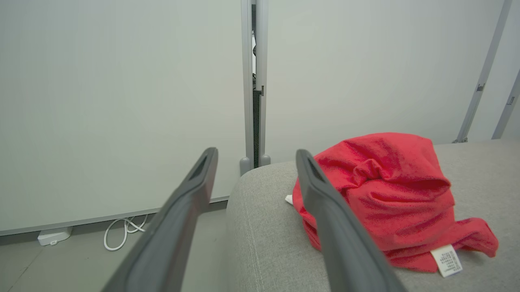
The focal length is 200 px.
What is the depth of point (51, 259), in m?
0.62
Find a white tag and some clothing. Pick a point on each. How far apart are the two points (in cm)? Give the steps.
White tag: at (445, 259), depth ~ 20.8 cm
Clothing: at (386, 191), depth ~ 19.4 cm
Gap in the image plane ~ 11.5 cm
Depth gap = 20.8 - 19.4 = 1.4 cm
Distance = sqrt(gap in the image plane**2 + depth gap**2) = sqrt(11.5**2 + 1.4**2) = 11.6 cm
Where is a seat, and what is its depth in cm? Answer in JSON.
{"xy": [267, 243], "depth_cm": 28.1}
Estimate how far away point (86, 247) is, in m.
0.67
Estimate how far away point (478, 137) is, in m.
0.89
